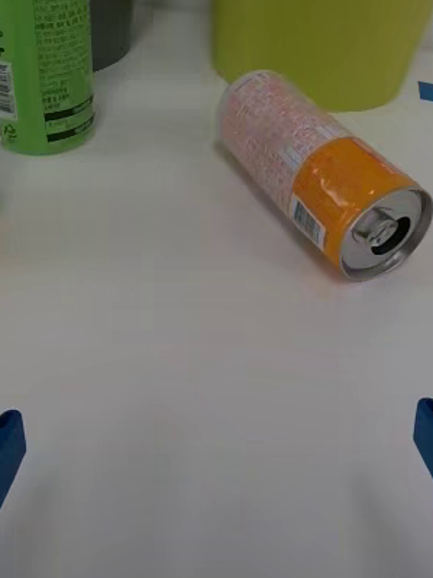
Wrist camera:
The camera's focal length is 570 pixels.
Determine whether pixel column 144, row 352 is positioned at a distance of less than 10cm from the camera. No
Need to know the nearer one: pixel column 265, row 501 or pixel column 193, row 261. Pixel column 265, row 501
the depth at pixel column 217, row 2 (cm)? Approx. 40.1cm
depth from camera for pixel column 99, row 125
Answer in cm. Approx. 36.1cm
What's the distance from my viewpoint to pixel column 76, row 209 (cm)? Approx. 29.3cm
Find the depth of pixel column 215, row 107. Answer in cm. Approx. 39.4cm
